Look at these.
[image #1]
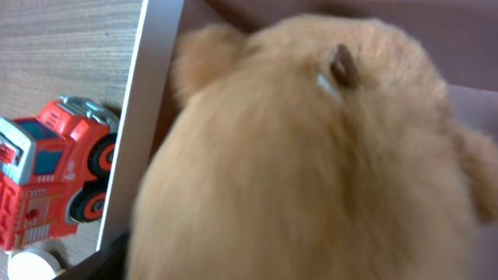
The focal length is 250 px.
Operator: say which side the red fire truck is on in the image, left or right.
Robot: left
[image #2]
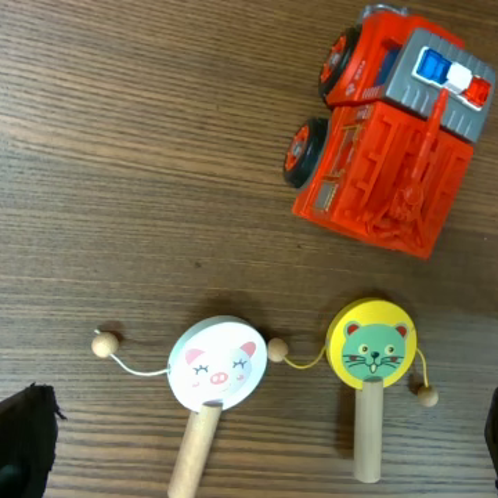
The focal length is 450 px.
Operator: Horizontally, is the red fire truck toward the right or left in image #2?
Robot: right
